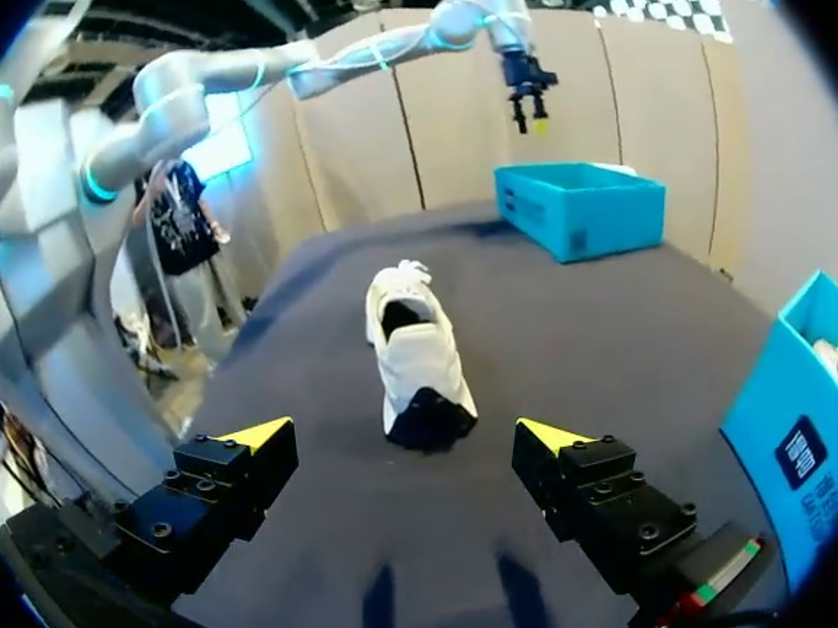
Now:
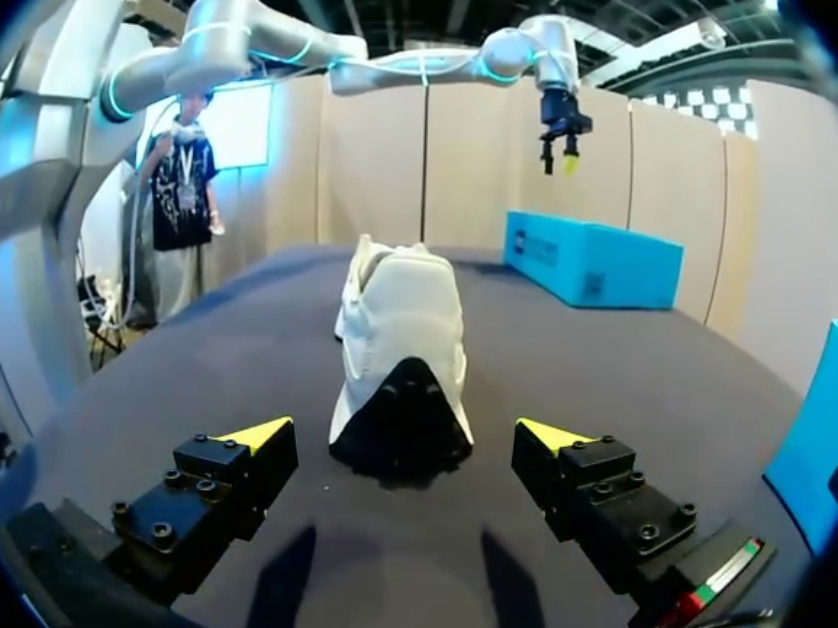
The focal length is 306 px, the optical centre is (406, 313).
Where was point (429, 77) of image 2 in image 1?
[388, 62]
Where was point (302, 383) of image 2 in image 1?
[355, 391]
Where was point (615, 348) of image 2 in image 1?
[598, 306]
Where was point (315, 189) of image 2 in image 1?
[306, 170]
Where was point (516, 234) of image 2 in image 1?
[505, 192]
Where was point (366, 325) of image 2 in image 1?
[393, 370]
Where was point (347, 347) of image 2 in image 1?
[383, 377]
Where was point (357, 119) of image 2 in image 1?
[328, 95]
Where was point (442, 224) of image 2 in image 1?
[438, 174]
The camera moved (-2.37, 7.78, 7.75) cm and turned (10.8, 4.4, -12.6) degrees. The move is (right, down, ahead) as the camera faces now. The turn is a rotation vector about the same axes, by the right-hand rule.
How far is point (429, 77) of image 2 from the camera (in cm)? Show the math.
Match in image 1: (388, 62)
Lens distortion: too large to triangulate
Depth ≈ 55.8 cm
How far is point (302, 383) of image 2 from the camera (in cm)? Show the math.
Match in image 1: (355, 391)
Lens distortion: small
With the camera's turn undone = (355, 391) rotated by (-10.8, -4.4, 12.6) degrees = (302, 441)
Parallax in y = 441 − 383 = 58 px
Pixels from centre = 441 − 313 = 128 px
Depth = (focal length × move down − pixels from centre × move ahead) ÷ parallax = (306 × 7.78 − 128 × 7.75) ÷ 58 = (2380.68 − 992) ÷ 58 = 1388.68 ÷ 58 = 23.9 cm
